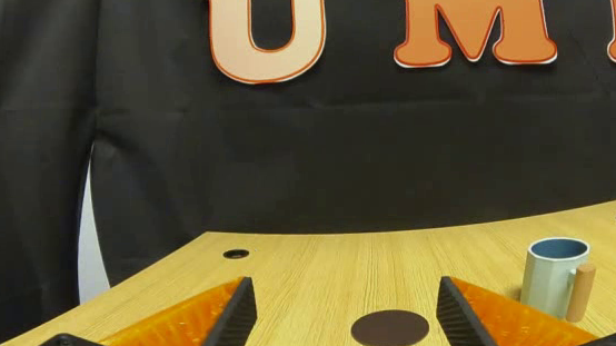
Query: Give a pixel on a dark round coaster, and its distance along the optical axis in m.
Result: (389, 328), 0.210 meters
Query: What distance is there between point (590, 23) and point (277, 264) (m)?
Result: The straight-line distance between point (590, 23) and point (277, 264) is 0.447 meters.
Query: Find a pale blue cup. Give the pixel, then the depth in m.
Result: (555, 277), 0.167 meters
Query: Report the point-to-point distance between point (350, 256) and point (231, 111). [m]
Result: The estimated distance from point (231, 111) to point (350, 256) is 0.204 meters.
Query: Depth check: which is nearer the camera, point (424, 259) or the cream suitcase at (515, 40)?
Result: I can't see the cream suitcase here.
